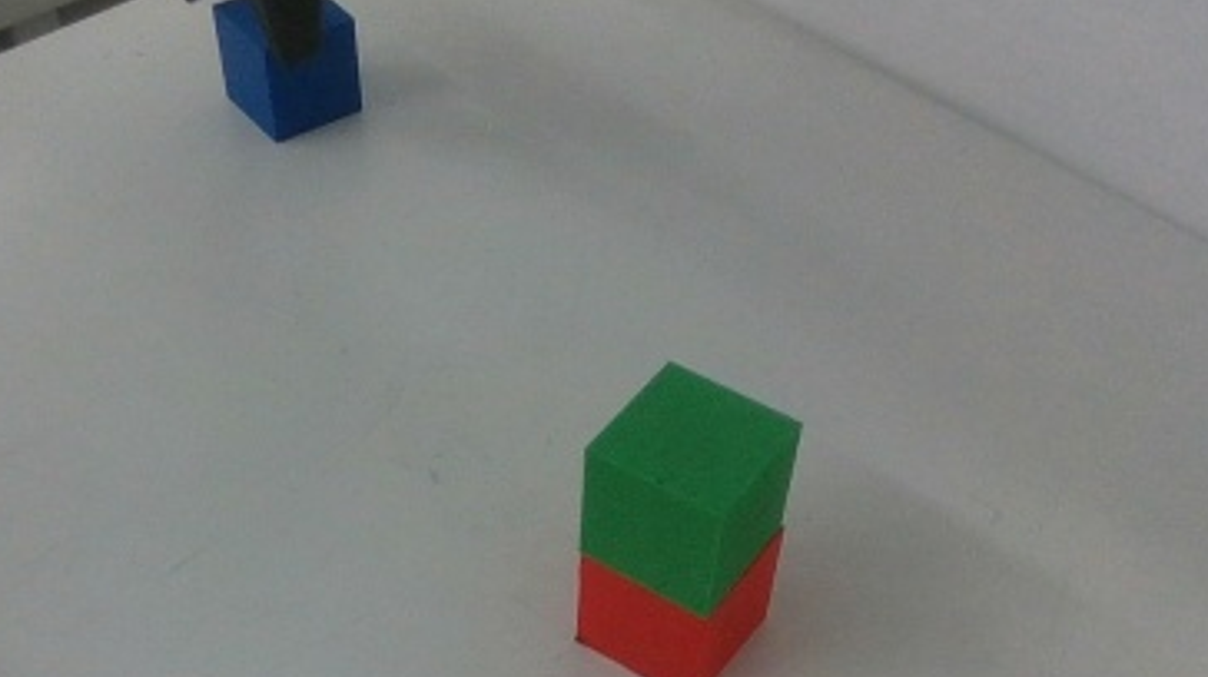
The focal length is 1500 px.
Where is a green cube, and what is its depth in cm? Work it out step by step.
Location: (695, 452)
Edges: (633, 580), (734, 393)
Size in pixels = √((734 − 633)² + (580 − 393)²) = 213 px
Actual size ≈ 6.8 cm
Depth = focal length × actual size / size in pixels = 1500 × 6.8 / 213 = 47.9 cm
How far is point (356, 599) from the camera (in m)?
0.550
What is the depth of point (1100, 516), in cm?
58.2
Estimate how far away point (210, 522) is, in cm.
57.5
